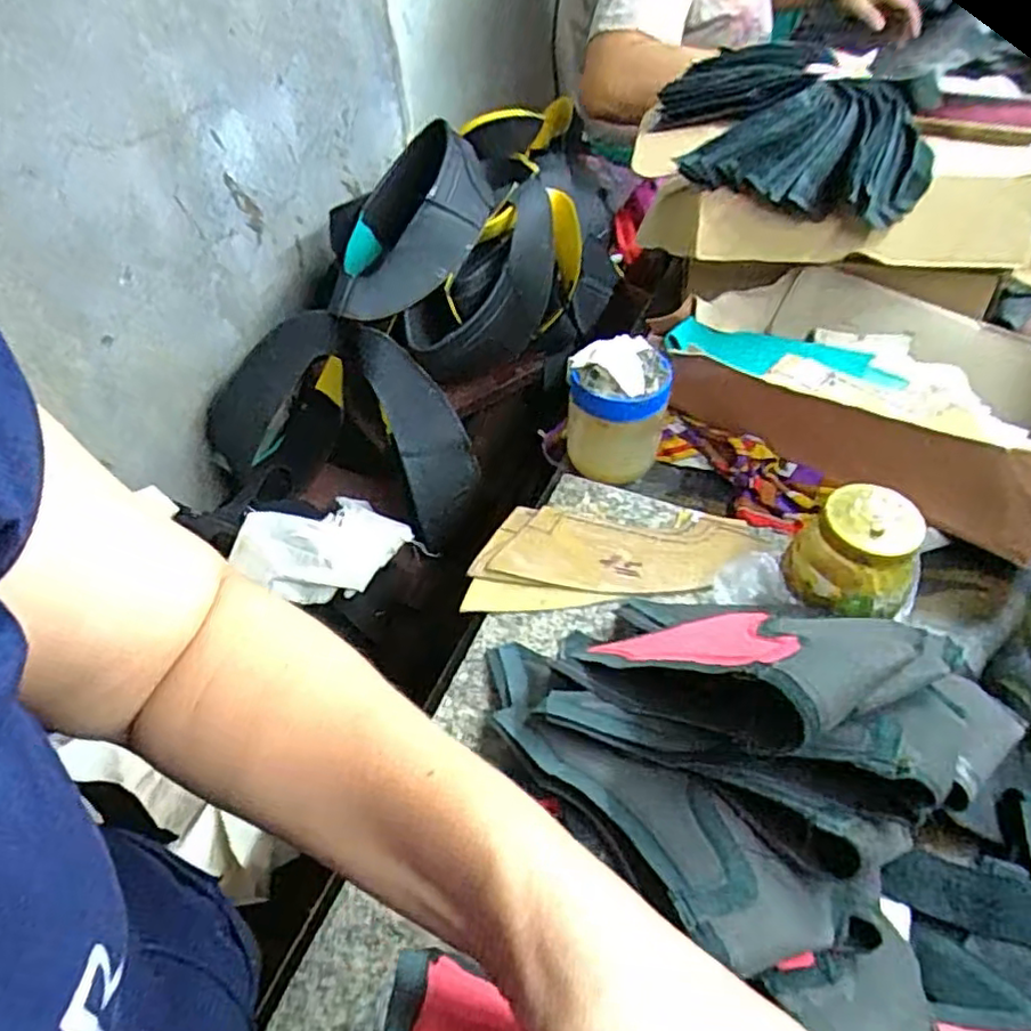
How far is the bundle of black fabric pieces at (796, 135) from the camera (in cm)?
62.8
